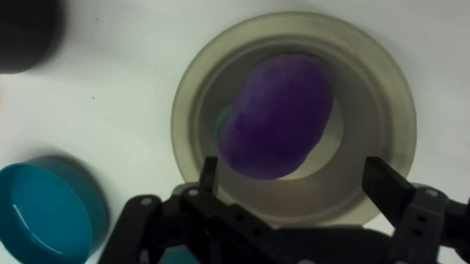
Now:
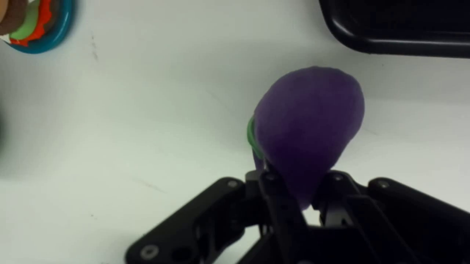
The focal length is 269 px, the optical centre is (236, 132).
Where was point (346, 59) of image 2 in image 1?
out of view
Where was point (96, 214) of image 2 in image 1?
out of view
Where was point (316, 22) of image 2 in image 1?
out of view
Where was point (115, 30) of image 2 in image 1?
out of view
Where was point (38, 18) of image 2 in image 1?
out of view
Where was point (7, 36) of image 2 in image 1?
out of view
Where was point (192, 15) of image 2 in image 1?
out of view
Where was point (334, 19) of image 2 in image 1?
out of view
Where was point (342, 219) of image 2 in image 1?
on the gripper
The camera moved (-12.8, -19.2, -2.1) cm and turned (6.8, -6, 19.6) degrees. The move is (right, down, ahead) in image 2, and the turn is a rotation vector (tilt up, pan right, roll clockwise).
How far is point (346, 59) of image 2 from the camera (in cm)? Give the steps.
Match in image 1: out of view, so can't triangulate
Depth ≈ 20.0 cm
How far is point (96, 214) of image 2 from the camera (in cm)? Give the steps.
Match in image 1: out of view, so can't triangulate
Depth ≈ 27.8 cm
